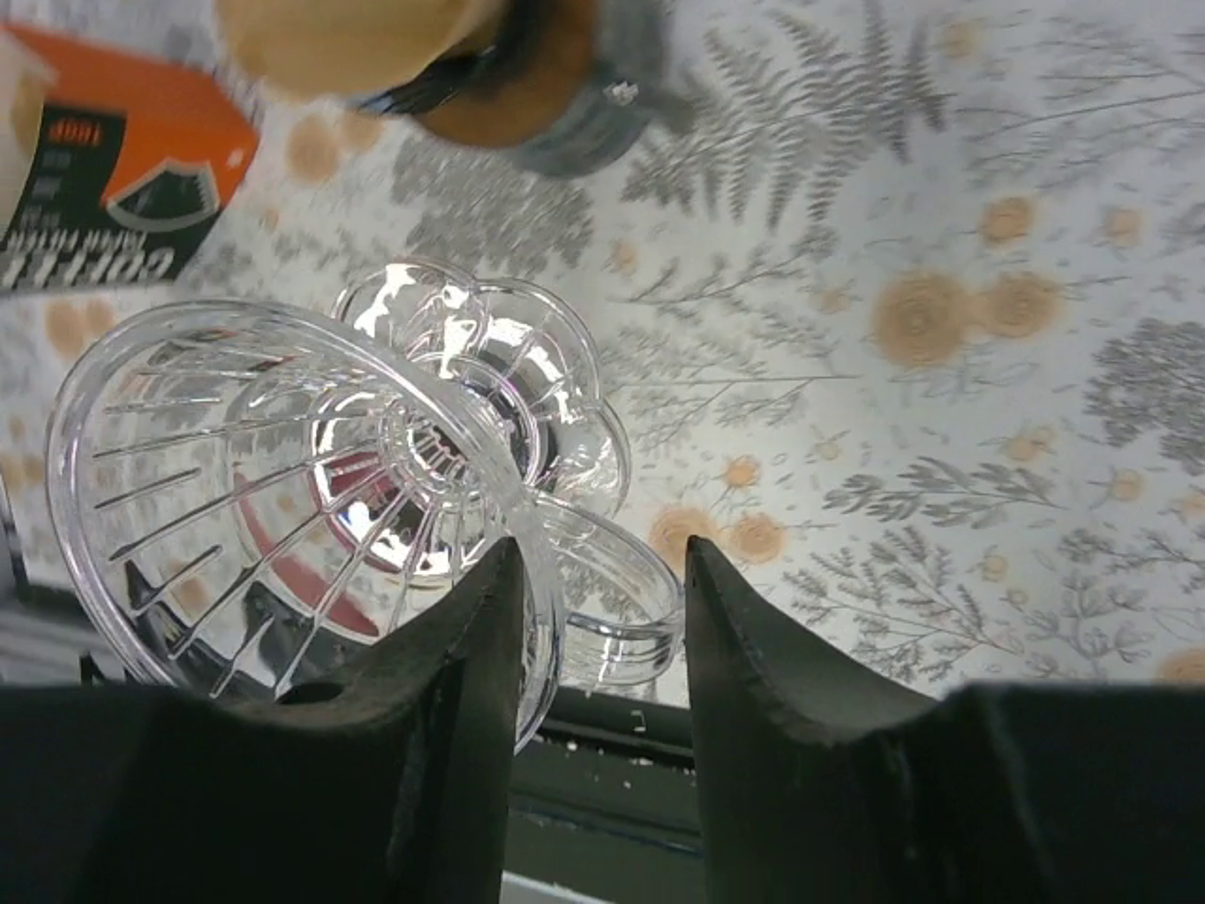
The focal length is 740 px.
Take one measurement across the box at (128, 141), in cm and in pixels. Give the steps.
True span ≈ 13.7 cm
Opposite edges: (128, 53), (128, 283)
Span in the image = 283 - 53 = 230 px
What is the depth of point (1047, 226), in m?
0.33
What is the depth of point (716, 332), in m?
0.39
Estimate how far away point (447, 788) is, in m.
0.07
